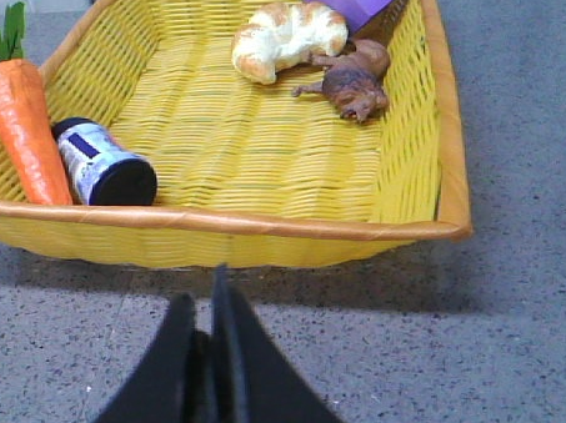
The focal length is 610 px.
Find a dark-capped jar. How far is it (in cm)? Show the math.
Pixel: (103, 166)
Opposite edges: (63, 161), (149, 161)
Size in pixels = 149 - 63 = 86 px
True size ≈ 5.5 cm
Depth = focal length × true size / size in pixels = 610 × 5.5 / 86 = 39.0 cm
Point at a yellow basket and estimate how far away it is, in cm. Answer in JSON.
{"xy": [178, 223], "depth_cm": 29.3}
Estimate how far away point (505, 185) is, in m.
0.39
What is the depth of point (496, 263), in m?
0.33
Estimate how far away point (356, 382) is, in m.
0.28
